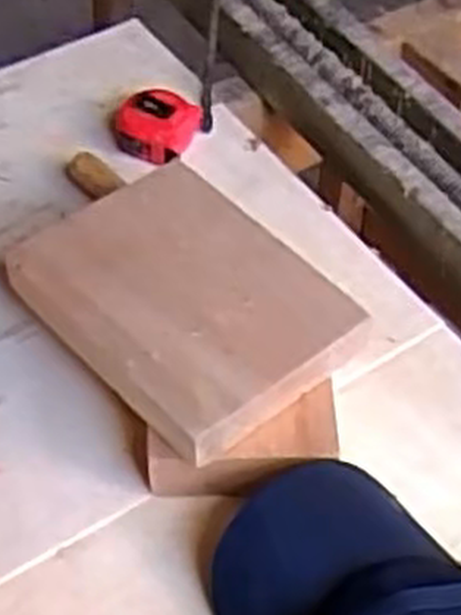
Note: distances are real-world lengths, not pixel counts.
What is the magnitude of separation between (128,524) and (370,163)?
14.55 inches

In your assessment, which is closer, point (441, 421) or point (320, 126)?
point (441, 421)

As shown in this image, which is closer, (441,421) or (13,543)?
(13,543)

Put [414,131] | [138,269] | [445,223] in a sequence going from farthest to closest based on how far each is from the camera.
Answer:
[414,131]
[445,223]
[138,269]

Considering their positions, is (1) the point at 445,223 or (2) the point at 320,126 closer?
(1) the point at 445,223

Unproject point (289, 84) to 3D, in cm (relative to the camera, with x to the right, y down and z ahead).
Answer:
(5.2, -19.2, 92.5)

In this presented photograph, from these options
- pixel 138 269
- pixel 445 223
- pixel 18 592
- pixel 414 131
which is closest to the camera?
pixel 18 592

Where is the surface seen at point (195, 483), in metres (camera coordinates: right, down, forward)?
(-0.022, 0.112, 0.655)

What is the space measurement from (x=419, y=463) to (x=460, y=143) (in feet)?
1.011

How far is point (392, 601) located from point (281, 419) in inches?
5.94

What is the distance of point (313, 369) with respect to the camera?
2.163 feet

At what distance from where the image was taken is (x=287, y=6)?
1.005 m

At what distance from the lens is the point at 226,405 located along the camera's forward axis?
62.0 centimetres

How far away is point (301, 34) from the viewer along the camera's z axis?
39.03 inches

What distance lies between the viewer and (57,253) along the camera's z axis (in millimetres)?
707

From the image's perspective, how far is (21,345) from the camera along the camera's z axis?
29.73 inches

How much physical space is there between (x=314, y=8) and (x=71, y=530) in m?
0.571

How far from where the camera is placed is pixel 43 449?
70.1 centimetres

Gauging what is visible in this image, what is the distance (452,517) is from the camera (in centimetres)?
66.0

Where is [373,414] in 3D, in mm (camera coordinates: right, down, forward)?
(100, 75, 720)

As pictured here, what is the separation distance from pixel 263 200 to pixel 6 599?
393 millimetres

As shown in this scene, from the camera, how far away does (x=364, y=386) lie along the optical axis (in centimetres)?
73.3

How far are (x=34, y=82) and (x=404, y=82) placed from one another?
1.089 feet
